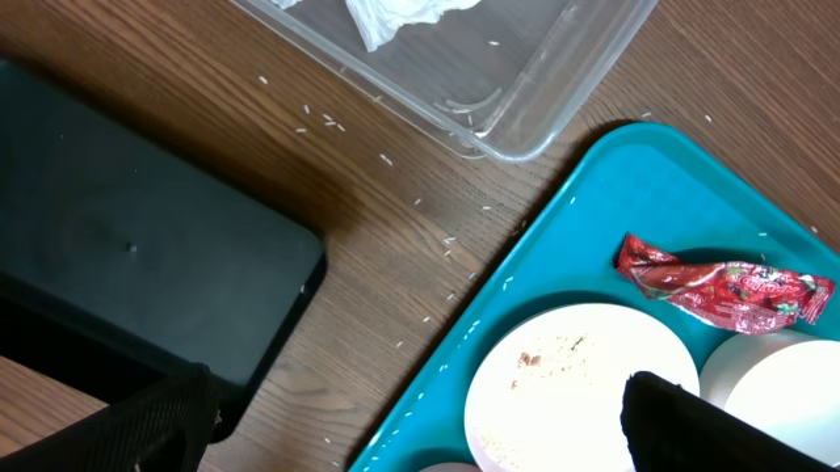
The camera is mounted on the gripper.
Am I, at my fingertips, closer than 670mm to the red foil wrapper at pixel (744, 296)? Reply YES or NO.
Answer: YES
What's the lateral misalignment of the white bowl at pixel (544, 420) relative to the jaws in millimetres? A rough figure will do.
Answer: 101 right
Along the direction of approach, how far does the white bowl at pixel (544, 420) lie ahead of the tips in millimetres? A rough figure will do. Number only.
Answer: 178
